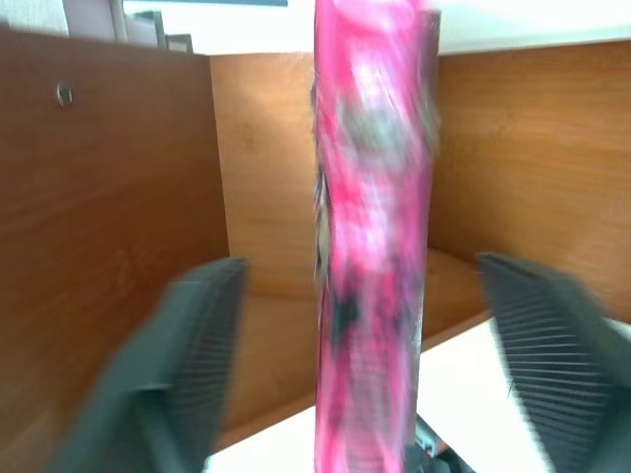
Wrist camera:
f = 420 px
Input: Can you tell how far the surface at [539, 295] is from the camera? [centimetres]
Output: 8.1 centimetres
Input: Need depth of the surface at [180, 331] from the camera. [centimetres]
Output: 7.1 centimetres
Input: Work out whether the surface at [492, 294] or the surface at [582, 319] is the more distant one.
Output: the surface at [492, 294]
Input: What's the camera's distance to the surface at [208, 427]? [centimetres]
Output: 7.5 centimetres
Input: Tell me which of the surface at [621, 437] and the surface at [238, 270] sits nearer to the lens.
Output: the surface at [621, 437]
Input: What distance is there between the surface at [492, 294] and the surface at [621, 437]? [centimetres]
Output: 4.3 centimetres
